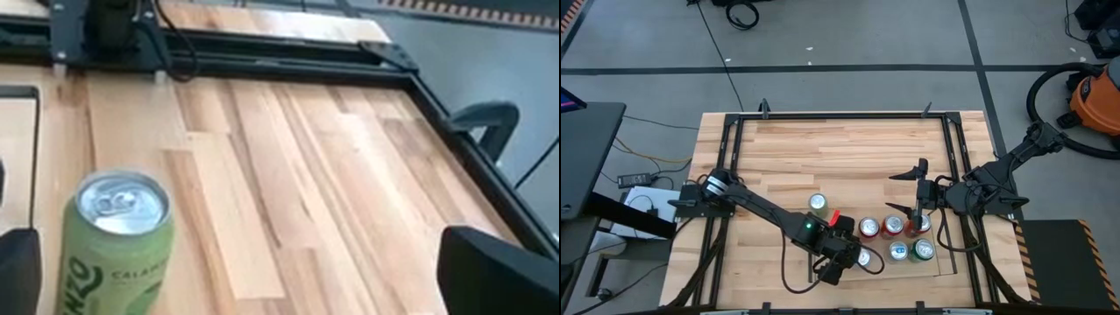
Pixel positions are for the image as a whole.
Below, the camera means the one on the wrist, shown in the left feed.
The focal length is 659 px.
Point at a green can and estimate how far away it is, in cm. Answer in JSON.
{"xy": [116, 267], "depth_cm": 36.5}
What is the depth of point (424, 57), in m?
2.85
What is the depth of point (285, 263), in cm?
53.2
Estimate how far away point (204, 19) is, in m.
0.84
